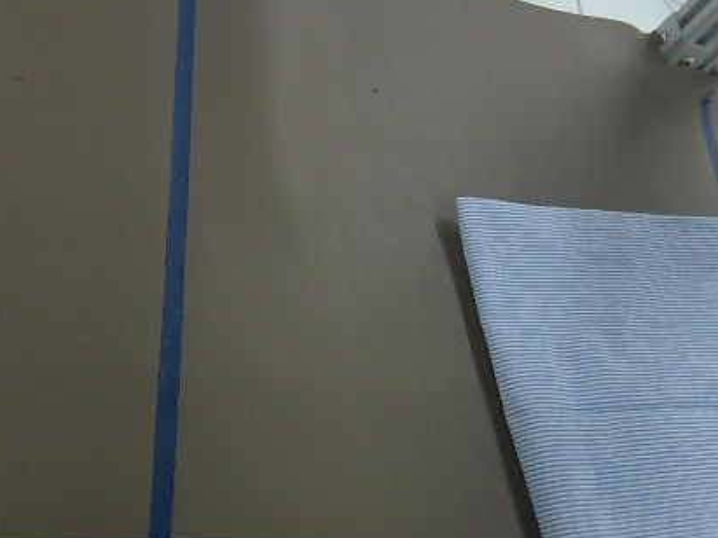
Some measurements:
<question>Depth order question: does pixel column 393, row 327 come after pixel column 710, row 34 going away from the camera?
(1) No
(2) Yes</question>
<answer>1</answer>
<question>Depth of pixel column 189, row 210 from the viewer?
(1) 423 mm
(2) 801 mm
(3) 223 mm
(4) 118 mm</question>
<answer>1</answer>
<question>How distant is pixel column 710, row 34 from pixel column 393, row 327?
(1) 600 mm
(2) 367 mm</question>
<answer>2</answer>
<question>Say the depth of pixel column 713, row 201.
(1) 1116 mm
(2) 2107 mm
(3) 591 mm</question>
<answer>3</answer>
<question>From the camera, how far is pixel column 378, row 182?
(1) 690 mm
(2) 481 mm</question>
<answer>2</answer>
<question>Could you tell me how far apart pixel column 713, row 201 and pixel column 668, row 460 really are?
(1) 106 mm
(2) 219 mm</question>
<answer>2</answer>
<question>Pixel column 378, row 182 to pixel column 189, row 210, how far?
(1) 68 mm
(2) 117 mm</question>
<answer>2</answer>
